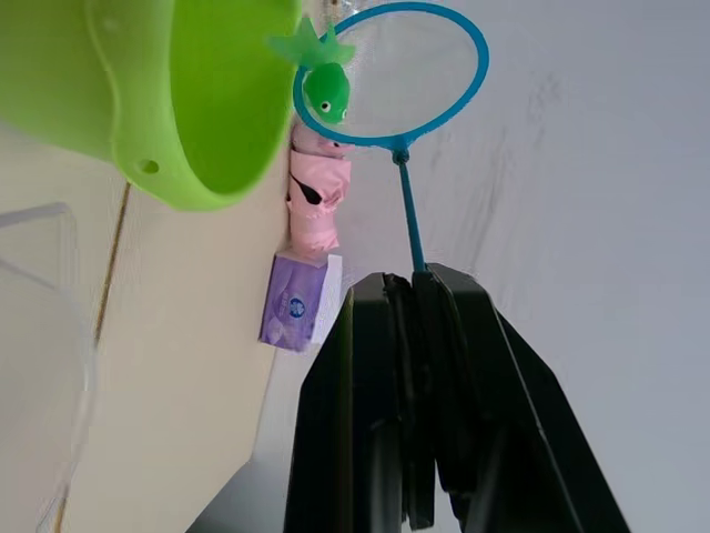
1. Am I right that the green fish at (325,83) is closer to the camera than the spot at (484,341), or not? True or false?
false
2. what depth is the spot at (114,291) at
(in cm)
28.1 centimeters
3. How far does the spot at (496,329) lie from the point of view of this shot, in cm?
6.7 centimeters
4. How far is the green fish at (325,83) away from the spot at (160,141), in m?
0.066 meters
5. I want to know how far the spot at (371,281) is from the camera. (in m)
0.085 meters
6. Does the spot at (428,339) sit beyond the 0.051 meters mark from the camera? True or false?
true
